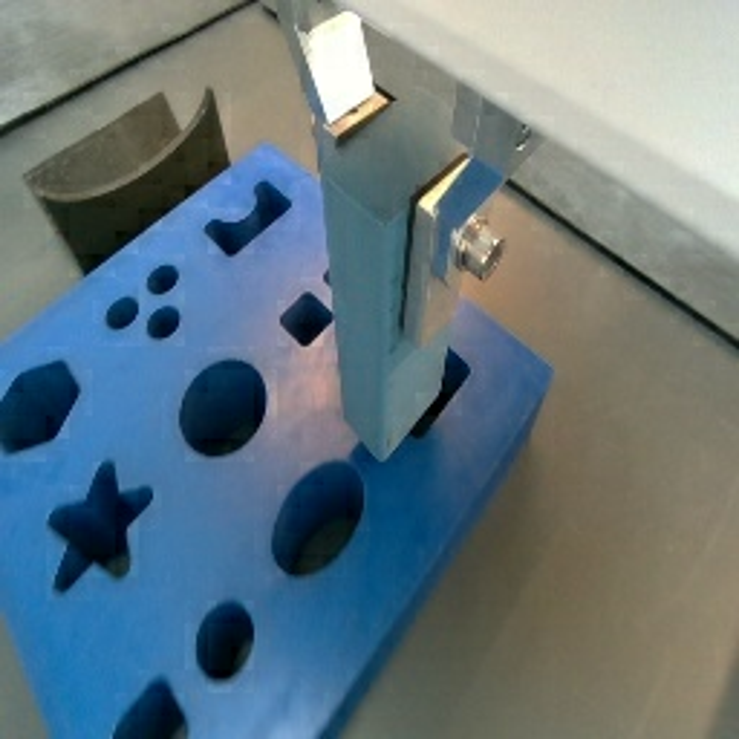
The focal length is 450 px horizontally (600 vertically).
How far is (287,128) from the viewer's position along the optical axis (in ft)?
1.353

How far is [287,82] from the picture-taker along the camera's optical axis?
449 millimetres

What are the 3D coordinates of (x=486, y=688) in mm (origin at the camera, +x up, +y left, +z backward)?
(-109, -57, -205)

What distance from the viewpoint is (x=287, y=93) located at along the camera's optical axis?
43.8 cm

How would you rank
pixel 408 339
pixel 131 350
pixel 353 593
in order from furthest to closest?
pixel 131 350 → pixel 353 593 → pixel 408 339

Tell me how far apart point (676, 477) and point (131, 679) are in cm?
27.5

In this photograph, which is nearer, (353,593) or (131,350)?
(353,593)

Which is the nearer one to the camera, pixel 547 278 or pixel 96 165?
pixel 547 278

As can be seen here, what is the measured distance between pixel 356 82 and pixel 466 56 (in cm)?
6.0

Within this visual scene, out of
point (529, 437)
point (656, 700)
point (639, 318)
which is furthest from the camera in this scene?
point (639, 318)

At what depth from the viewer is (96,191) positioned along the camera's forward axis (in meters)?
0.286

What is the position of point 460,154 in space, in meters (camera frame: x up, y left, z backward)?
(0.045, -0.027, -0.123)

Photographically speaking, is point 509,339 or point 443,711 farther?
point 509,339

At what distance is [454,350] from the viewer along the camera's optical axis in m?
0.230

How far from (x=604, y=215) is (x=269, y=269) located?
239 mm

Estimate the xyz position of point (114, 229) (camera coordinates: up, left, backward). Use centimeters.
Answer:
(7.1, 16.4, -29.8)

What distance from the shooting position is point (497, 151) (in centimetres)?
9.8

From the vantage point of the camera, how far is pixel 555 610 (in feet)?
0.718

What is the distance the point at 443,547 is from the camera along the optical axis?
0.186 m

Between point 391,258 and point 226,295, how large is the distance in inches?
6.07

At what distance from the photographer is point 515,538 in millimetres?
236

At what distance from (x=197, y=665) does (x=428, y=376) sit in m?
0.121

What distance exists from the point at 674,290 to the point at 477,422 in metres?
0.188
